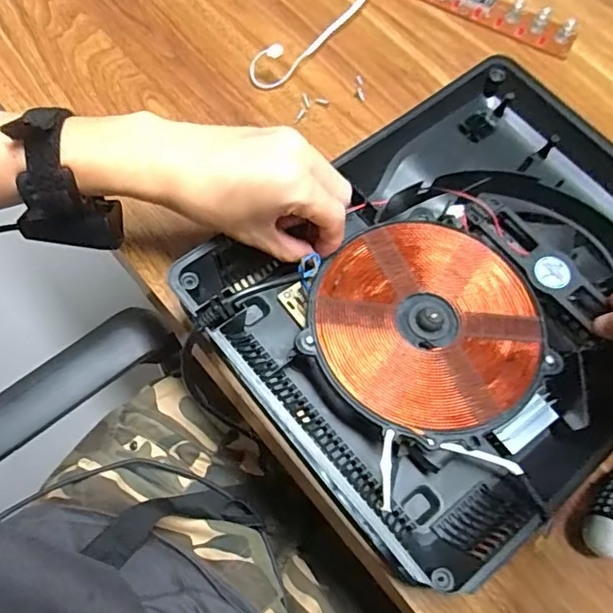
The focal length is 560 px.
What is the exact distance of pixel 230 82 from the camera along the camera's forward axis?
1.750 feet

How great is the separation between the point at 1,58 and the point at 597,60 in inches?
22.27

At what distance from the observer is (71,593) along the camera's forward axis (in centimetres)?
33.5

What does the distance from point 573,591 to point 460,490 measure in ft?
0.326

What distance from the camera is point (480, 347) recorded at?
39.4 cm

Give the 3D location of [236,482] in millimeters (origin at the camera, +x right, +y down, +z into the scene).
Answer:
(-73, 181, 550)

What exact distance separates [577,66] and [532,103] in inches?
5.63

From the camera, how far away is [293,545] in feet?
1.813

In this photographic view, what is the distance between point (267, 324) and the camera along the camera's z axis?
41.5 centimetres

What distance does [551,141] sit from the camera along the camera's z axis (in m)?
0.496

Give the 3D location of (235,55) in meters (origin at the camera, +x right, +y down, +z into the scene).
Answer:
(-0.071, -0.231, 0.546)

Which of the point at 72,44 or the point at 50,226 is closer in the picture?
the point at 50,226

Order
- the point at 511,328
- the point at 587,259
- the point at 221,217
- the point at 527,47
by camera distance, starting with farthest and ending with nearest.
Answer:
the point at 527,47 > the point at 587,259 > the point at 511,328 > the point at 221,217

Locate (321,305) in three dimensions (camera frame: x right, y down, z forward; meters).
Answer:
(0.008, 0.002, 0.393)

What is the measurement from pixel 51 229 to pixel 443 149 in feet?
1.052

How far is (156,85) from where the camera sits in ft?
1.713

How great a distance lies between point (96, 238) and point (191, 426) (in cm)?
23.1

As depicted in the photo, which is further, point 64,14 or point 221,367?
point 64,14

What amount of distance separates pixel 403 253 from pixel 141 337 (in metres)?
0.245

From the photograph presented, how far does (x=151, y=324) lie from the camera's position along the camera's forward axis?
517 millimetres

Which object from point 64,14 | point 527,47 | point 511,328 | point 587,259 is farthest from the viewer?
point 527,47

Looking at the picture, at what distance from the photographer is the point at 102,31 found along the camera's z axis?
53.9 centimetres

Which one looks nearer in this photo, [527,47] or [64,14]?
[64,14]
